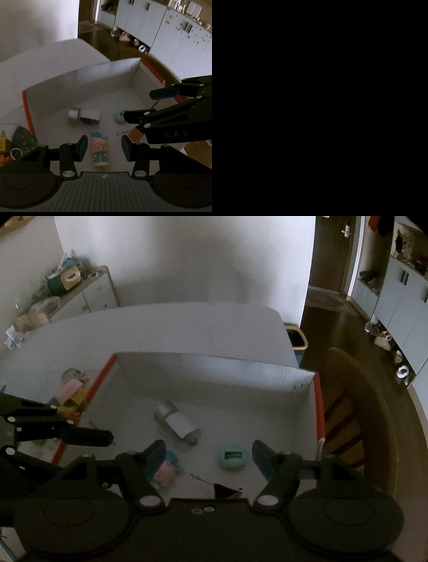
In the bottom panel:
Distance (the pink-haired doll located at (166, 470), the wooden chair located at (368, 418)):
33.5 centimeters
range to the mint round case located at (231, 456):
24.8 centimeters
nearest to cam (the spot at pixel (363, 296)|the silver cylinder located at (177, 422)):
the silver cylinder located at (177, 422)
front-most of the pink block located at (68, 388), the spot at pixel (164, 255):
the pink block located at (68, 388)
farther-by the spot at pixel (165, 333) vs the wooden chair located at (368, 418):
17.6 centimeters
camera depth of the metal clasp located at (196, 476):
24.5 centimeters
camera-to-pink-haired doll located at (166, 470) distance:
23.6 centimeters
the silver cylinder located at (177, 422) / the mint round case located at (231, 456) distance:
8.3 centimeters
